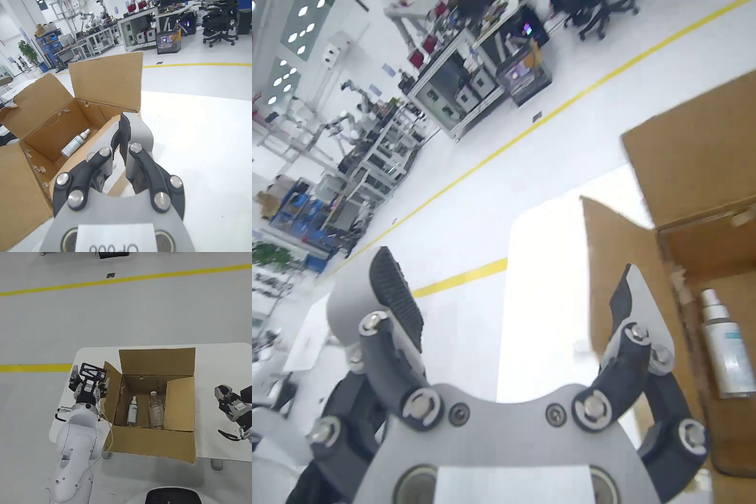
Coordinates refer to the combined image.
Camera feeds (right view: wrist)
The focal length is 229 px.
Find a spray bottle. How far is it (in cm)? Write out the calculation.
Pixel: (728, 352)
Edge pixels: (711, 289), (740, 397)
Size in pixels = √((740 − 711)² + (397 − 289)²) = 112 px
Real size ≈ 14.2 cm
Depth = focal length × real size ÷ size in pixels = 229 × 14.2 ÷ 112 = 29.0 cm
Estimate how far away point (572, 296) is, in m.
0.47
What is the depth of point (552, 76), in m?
2.47
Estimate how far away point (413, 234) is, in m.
2.82
